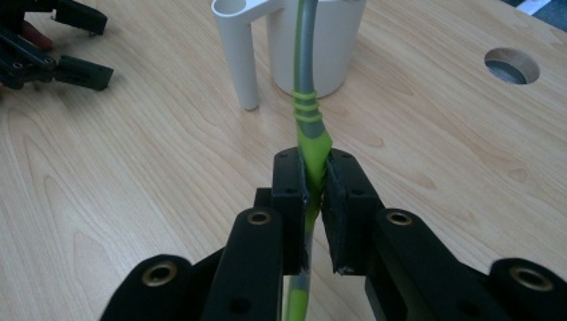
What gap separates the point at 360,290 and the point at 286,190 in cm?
14.1

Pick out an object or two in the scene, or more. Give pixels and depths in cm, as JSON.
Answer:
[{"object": "mug", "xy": [321, 46], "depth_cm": 21.1}, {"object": "toothbrush", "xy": [308, 114], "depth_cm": 9.4}]

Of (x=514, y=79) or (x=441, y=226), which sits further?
(x=514, y=79)

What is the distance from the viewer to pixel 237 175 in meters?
0.231

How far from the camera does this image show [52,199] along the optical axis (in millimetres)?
222

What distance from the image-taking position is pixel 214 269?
6.7 cm

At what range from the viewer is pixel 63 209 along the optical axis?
0.218 meters

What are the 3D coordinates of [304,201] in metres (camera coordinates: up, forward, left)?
(-0.011, 0.081, -0.006)

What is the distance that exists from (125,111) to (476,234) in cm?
30.4

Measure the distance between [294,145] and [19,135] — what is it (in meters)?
0.238

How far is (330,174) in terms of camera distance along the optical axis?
0.092 m

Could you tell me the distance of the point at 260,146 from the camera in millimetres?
244

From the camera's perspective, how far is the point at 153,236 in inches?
8.19

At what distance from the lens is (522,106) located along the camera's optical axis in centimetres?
26.0

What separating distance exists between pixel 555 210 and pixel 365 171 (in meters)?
0.140

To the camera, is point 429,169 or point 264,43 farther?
point 264,43

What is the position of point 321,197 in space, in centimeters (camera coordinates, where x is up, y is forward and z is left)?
(-1.3, 10.6, -1.4)

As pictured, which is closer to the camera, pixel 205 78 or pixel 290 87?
pixel 290 87
